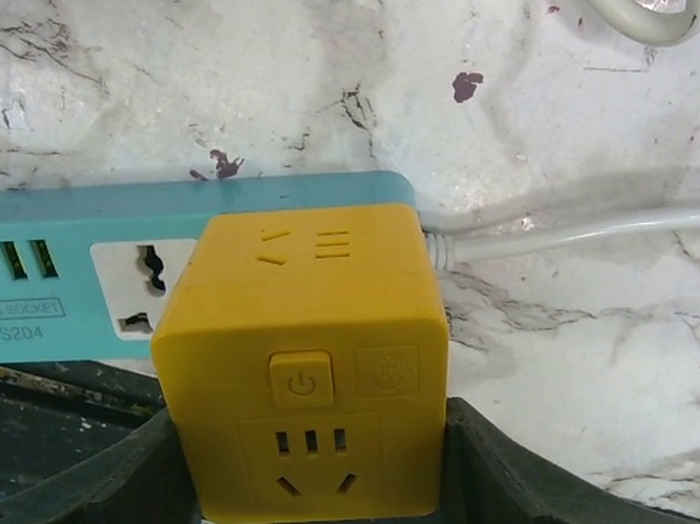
the yellow cube adapter @ (299, 340)_width = 6 centimeters
closer: the yellow cube adapter @ (299, 340) or the teal power strip @ (5, 283) = the yellow cube adapter
the yellow cube adapter @ (299, 340) → the teal power strip @ (5, 283) length = 12 centimeters
